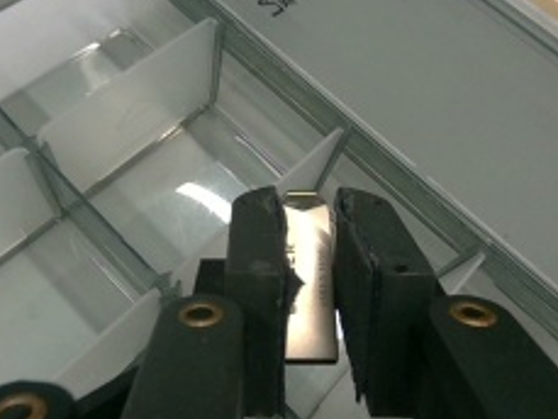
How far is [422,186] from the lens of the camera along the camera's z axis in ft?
0.460

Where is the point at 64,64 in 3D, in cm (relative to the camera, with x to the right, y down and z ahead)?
(-7.5, -5.1, 18.3)

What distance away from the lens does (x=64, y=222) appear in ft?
0.523

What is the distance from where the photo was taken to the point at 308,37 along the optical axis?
0.196 m

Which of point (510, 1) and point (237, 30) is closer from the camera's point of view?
point (237, 30)

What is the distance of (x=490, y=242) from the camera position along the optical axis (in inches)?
5.32

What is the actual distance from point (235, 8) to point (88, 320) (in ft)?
0.395

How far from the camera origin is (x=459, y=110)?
0.198m

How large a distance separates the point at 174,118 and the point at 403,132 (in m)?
0.080

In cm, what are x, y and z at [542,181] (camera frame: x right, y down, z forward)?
(9.3, -1.0, 18.9)

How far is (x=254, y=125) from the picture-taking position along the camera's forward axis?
0.602 feet

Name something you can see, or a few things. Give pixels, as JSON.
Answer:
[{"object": "thin divider plate", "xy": [308, 298]}]

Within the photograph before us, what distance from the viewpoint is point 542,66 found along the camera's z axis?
0.701 ft

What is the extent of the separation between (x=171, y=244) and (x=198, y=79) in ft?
0.174

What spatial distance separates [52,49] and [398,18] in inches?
5.19

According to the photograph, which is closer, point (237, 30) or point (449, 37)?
point (237, 30)

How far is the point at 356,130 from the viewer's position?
14.3cm

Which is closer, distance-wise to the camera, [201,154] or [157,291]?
[157,291]
